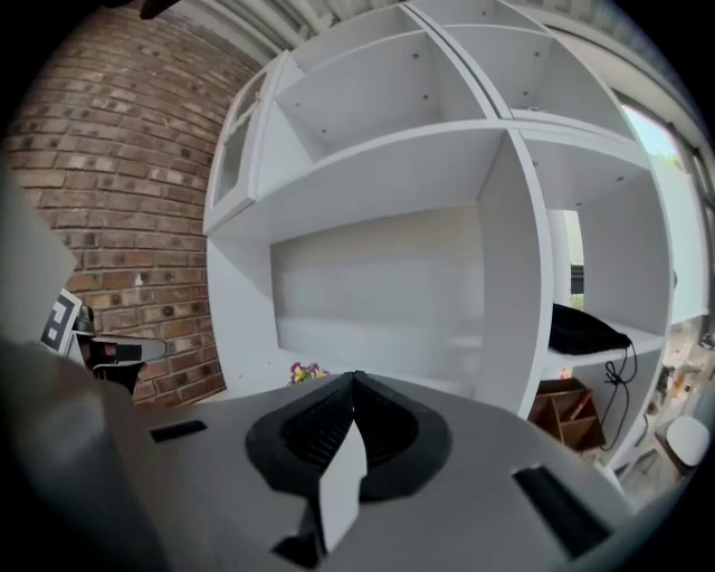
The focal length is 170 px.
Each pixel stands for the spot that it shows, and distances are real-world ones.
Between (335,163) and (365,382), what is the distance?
254mm

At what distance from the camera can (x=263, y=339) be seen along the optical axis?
1.857 feet

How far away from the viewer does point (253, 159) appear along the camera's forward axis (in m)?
0.25

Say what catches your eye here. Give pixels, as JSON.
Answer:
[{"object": "black bag", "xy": [583, 331]}]

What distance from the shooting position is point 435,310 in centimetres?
45.6

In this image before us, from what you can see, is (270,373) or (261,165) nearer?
(261,165)

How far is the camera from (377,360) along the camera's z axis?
0.54 meters

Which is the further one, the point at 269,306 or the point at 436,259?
the point at 269,306

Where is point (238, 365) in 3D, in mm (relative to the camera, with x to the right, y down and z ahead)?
(-396, 257, 465)

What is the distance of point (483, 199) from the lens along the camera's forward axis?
25.0cm

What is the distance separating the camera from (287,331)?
72.0 centimetres

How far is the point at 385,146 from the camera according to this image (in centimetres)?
16.9

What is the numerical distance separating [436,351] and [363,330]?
0.24 m

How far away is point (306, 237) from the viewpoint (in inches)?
25.09

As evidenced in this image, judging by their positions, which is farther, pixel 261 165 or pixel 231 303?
pixel 231 303

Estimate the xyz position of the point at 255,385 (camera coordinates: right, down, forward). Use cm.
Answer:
(-34.2, 32.5, 46.8)

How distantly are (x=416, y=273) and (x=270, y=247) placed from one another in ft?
2.14

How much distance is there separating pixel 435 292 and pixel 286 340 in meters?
0.65
